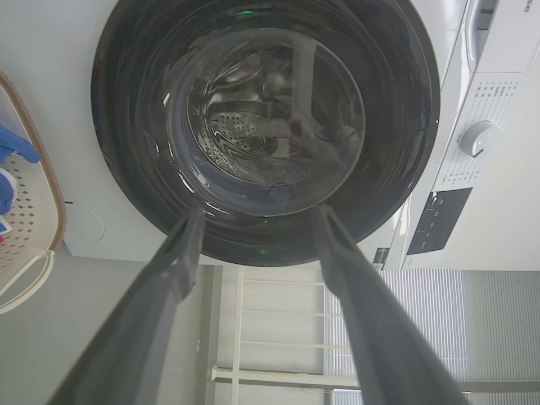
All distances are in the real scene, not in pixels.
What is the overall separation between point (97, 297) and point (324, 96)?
79.9cm

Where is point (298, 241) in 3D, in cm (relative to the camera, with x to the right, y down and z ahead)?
(5.2, 7.3, 51.4)

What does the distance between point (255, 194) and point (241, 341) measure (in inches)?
72.82

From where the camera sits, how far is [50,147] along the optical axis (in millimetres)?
467

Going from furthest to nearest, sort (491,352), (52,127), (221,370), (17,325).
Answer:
1. (221,370)
2. (491,352)
3. (17,325)
4. (52,127)

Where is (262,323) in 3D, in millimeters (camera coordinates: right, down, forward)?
(-57, 901, 2067)

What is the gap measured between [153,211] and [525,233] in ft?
2.54

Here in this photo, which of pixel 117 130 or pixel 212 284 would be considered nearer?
pixel 117 130

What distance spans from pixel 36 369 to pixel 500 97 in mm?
1015

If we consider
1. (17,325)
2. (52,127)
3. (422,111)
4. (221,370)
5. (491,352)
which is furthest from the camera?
(221,370)

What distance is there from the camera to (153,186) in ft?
1.50

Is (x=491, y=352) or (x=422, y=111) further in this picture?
(x=491, y=352)

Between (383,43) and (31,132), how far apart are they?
0.50 meters

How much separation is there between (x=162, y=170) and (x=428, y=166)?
444mm

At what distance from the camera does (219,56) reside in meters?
0.40

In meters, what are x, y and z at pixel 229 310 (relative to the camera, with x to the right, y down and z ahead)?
(-0.317, 0.836, 2.156)

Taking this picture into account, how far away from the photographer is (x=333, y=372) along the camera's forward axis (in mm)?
1848

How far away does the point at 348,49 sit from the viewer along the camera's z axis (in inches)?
14.04

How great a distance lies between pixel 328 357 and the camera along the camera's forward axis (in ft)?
6.15

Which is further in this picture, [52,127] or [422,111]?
[52,127]

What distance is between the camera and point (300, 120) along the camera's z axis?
1.486 feet

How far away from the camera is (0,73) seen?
0.33 meters

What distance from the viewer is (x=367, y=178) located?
0.45 metres
